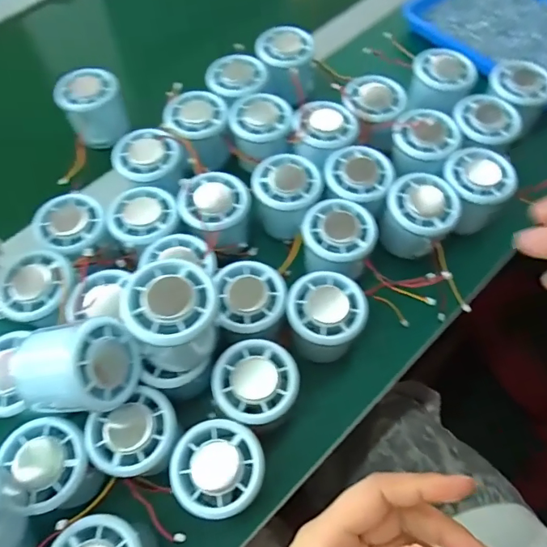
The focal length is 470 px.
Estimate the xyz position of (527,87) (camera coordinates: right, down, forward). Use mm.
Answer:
(244, -178, 449)

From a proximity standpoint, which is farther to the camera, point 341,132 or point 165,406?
point 341,132

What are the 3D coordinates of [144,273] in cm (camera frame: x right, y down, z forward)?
(-8.0, 0.0, 29.0)

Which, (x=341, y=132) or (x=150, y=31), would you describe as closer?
(x=341, y=132)

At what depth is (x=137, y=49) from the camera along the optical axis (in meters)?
2.022

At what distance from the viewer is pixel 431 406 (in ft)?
1.974

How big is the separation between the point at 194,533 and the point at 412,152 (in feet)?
1.162

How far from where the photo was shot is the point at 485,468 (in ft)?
1.594

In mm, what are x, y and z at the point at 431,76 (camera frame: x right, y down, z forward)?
(155, -193, 459)

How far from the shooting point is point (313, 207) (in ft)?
1.262

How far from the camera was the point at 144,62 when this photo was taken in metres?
2.042

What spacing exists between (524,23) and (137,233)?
1.750ft

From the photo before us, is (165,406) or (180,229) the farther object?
(180,229)

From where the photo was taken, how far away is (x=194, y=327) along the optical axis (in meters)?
0.277

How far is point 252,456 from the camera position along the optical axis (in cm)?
29.7

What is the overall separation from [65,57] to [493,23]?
1.321 meters

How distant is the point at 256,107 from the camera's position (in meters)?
0.442

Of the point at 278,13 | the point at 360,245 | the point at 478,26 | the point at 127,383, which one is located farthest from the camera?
the point at 278,13

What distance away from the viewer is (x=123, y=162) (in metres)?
0.410

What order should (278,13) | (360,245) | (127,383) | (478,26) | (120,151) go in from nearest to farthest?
(127,383), (360,245), (120,151), (478,26), (278,13)

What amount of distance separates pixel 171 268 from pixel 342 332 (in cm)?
13.0

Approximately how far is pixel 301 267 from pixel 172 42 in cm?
197.0

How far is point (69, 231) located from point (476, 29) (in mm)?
518
